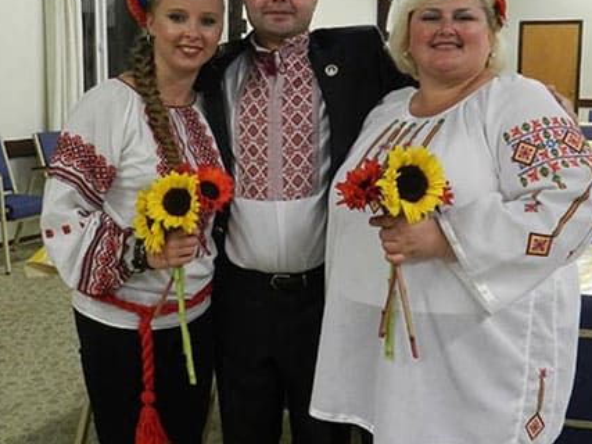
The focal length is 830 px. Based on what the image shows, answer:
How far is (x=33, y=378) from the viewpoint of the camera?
3650mm

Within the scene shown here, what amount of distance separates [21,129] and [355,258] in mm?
5507

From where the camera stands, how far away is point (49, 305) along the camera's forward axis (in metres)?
4.78

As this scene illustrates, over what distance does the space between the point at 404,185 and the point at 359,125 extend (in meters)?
0.44

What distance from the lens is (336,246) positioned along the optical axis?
1.61 m

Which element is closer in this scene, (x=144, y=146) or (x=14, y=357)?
(x=144, y=146)

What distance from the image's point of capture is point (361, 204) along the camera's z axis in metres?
1.39

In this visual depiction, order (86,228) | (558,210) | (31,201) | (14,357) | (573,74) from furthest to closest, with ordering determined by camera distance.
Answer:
(573,74) → (31,201) → (14,357) → (86,228) → (558,210)

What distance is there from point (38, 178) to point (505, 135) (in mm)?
5811

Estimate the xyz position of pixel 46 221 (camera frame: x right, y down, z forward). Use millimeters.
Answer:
(-499, -2, 1655)

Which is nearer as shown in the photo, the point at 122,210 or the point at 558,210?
the point at 558,210

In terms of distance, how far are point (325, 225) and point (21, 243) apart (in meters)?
5.21

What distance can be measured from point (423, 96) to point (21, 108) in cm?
547

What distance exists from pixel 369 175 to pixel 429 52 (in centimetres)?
32

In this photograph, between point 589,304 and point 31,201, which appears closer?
point 589,304

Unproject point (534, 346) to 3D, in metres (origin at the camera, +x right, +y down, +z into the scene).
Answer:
(0.42, 0.22, 1.45)

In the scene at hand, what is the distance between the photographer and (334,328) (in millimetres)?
1606

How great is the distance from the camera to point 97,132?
5.40 feet

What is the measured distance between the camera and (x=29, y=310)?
471 centimetres

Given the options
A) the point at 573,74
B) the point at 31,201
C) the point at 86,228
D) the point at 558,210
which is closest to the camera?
the point at 558,210

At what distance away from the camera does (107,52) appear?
7.38m

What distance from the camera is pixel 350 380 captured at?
1616 mm

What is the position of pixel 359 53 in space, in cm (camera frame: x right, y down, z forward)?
(14, -37, 183)
